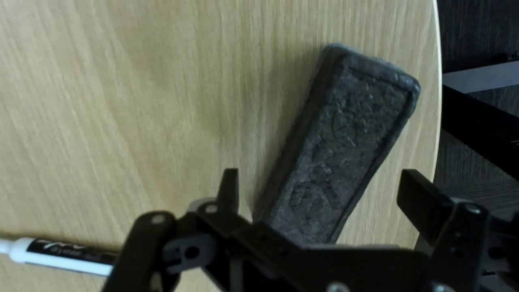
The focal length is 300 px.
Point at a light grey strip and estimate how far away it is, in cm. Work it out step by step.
Pixel: (496, 76)
Edge pixels: (480, 67), (483, 90)
Size in the image = √((483 - 480)² + (90 - 67)²) = 23 px
Actual size ≈ 7.2 cm
Distance = focal length · actual size / size in the image = 300 · 7.2 / 23 = 93.9 cm
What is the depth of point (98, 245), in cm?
22.2
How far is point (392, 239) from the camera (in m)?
0.218
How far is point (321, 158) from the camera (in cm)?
16.0
